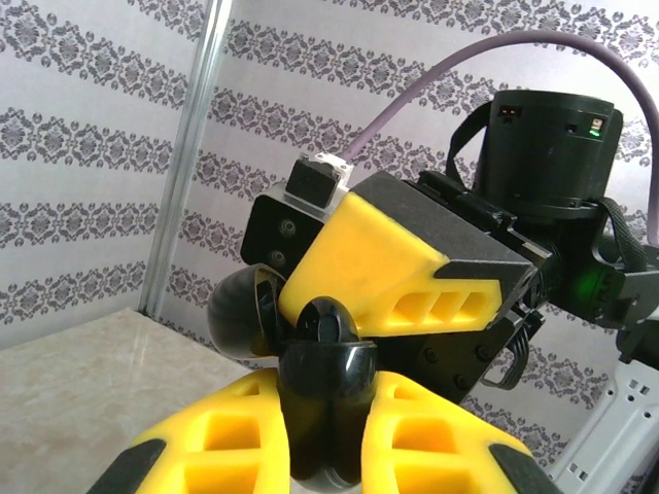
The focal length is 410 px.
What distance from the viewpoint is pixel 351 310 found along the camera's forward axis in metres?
0.10

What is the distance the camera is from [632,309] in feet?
0.74

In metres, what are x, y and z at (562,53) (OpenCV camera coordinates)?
(0.384, -0.316, 0.640)

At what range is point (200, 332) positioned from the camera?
925mm

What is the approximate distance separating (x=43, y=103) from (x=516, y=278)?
27.06 inches

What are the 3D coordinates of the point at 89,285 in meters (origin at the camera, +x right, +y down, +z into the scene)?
(-0.451, 0.068, 0.776)

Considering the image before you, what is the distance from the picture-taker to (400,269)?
3.88 inches

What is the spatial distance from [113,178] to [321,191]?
67.2 cm

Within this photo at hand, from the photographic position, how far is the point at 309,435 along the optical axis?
0.07 metres

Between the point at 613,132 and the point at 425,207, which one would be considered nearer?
the point at 425,207

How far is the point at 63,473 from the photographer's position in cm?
46.7

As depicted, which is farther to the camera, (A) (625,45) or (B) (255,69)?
(B) (255,69)

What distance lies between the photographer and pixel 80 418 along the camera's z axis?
1.811 feet

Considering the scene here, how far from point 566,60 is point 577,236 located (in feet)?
1.84

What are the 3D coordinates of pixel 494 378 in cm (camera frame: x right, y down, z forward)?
(31.2, 23.2, 73.0)

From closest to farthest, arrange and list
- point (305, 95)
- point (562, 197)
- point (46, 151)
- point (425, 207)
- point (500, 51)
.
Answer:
point (425, 207)
point (562, 197)
point (46, 151)
point (500, 51)
point (305, 95)

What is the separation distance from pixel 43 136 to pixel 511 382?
686 mm

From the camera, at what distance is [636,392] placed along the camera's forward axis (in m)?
0.40

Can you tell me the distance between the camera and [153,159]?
815 millimetres

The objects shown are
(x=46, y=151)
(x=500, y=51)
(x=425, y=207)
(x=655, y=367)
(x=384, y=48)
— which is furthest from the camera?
(x=384, y=48)

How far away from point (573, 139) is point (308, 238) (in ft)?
0.44

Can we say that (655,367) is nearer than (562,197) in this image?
No

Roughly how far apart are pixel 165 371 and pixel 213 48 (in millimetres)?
634
